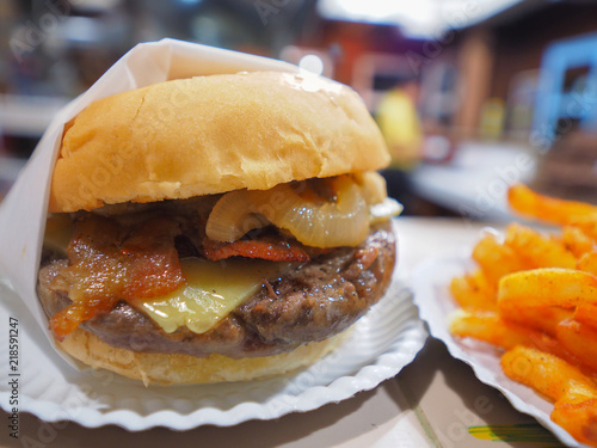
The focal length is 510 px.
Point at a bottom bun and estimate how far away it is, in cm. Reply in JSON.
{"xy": [192, 364], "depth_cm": 16.0}
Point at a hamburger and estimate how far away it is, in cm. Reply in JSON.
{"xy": [216, 226], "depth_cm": 15.6}
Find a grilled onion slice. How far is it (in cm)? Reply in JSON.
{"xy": [294, 214], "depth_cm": 16.0}
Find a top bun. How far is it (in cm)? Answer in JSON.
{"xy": [214, 139], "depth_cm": 14.8}
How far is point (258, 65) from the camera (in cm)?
18.3
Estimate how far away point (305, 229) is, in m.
0.160
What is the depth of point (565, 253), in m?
0.187
